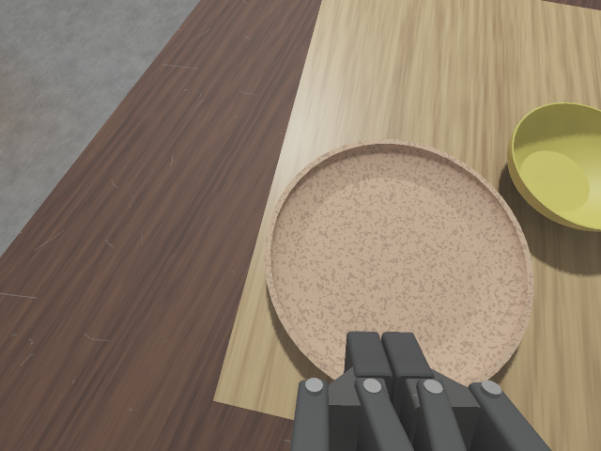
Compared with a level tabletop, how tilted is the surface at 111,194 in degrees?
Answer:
0°
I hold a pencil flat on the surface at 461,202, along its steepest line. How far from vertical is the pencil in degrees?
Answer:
66°
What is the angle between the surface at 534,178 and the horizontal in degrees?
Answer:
0°
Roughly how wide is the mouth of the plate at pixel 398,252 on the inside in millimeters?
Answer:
164 millimeters
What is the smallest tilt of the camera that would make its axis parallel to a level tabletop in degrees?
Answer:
70°
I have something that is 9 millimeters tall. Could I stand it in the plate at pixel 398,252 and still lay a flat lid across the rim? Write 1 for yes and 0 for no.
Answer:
1
